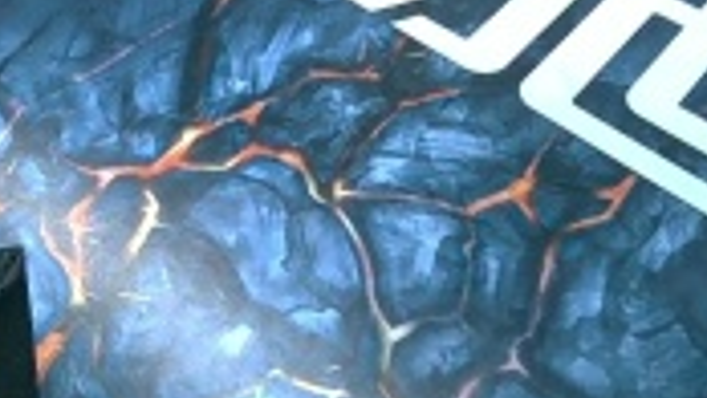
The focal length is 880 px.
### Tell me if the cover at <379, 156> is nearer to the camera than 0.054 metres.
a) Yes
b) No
b

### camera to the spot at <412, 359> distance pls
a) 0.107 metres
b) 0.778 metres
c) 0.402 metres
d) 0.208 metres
a

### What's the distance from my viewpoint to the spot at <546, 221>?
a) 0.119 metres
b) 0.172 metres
a

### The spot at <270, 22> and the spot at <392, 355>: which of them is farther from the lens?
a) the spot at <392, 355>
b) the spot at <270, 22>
b

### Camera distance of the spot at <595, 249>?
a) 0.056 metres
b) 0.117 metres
b

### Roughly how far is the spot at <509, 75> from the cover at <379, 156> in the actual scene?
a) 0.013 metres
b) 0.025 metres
b

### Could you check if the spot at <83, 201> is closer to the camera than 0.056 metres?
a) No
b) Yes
a

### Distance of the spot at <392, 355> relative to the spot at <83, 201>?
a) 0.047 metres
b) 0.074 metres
a

